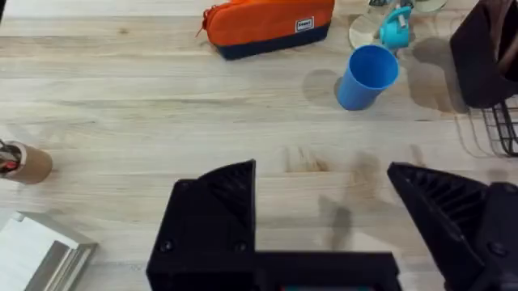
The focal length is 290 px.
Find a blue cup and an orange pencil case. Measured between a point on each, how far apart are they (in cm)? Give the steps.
Blue cup: at (373, 68), depth: about 48.6 cm
Orange pencil case: at (252, 27), depth: about 50.6 cm
Offset across the image: about 21.3 cm
Depth offset = 50.6 - 48.6 = 2.0 cm
Straight-line distance = sqrt(offset across the image^2 + depth offset^2) = sqrt(21.3^2 + 2.0^2) = 21.4 cm
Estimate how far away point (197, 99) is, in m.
0.540
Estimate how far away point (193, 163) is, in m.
0.505
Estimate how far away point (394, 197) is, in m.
0.488
